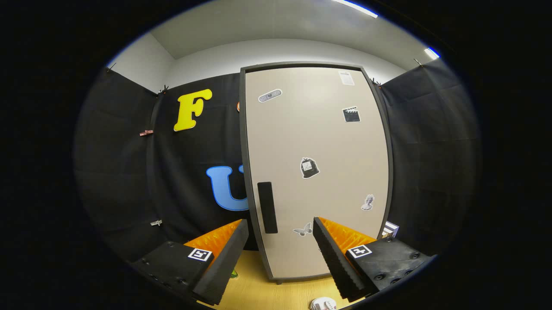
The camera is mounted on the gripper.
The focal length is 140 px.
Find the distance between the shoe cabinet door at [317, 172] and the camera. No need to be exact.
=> 11 in.
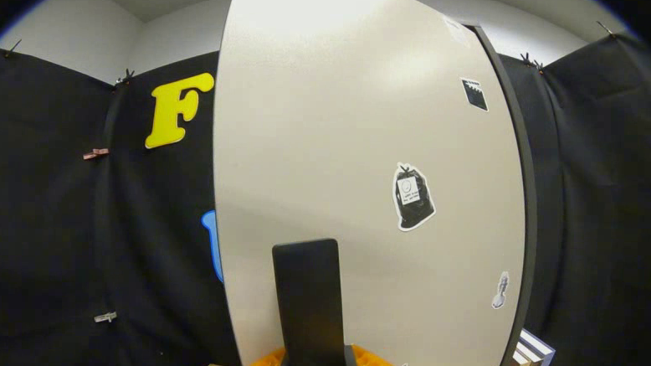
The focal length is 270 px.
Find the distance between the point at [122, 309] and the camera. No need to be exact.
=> 24 in.
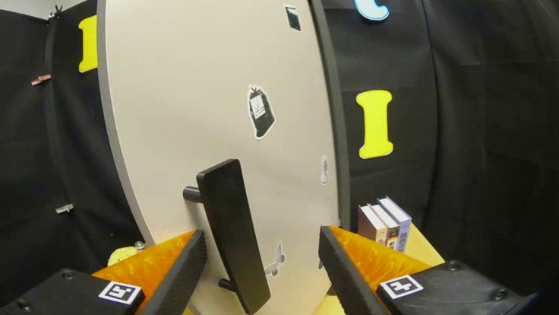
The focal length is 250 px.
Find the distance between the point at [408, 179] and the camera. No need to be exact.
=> 39 in.
